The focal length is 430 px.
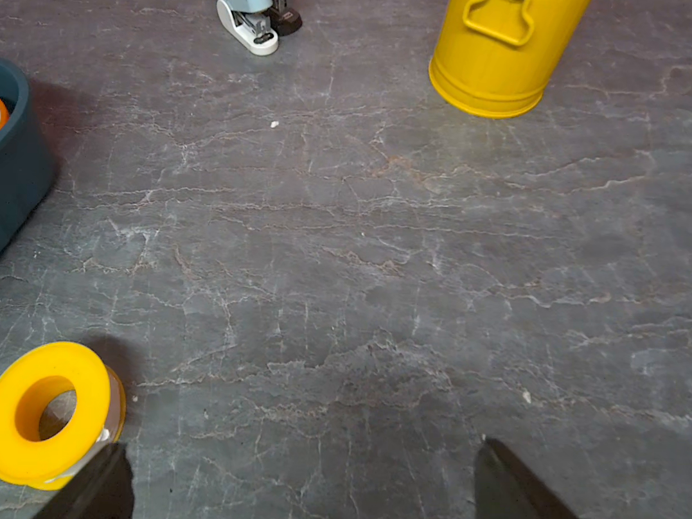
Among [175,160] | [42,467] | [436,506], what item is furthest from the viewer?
[175,160]

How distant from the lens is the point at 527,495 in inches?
3.25

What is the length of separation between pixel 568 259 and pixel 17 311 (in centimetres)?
33.3

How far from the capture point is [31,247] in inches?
9.96

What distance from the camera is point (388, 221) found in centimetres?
29.0

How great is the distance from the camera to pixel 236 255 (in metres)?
0.266

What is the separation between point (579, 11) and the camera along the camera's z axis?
285 mm

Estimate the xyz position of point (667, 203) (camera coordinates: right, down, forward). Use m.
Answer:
(0.215, -0.037, 0.319)

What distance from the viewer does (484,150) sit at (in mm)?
328

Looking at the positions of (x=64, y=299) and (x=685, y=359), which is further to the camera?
(x=685, y=359)

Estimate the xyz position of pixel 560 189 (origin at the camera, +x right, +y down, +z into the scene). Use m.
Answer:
(0.146, -0.047, 0.317)

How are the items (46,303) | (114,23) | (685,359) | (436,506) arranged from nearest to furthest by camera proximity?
(436,506) → (46,303) → (685,359) → (114,23)

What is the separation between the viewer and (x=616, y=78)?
382 millimetres

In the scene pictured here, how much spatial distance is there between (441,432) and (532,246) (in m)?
0.128

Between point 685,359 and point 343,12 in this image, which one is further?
point 343,12

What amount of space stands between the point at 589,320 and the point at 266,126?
0.242 metres

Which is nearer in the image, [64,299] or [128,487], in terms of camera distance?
[128,487]

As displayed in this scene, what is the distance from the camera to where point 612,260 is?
0.958ft

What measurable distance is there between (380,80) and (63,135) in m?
0.254

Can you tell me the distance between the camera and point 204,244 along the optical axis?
10.53 inches

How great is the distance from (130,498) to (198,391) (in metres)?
0.133

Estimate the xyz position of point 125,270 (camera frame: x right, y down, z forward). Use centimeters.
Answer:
(-13.6, 0.6, 25.3)

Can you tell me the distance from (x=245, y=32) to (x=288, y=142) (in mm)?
124
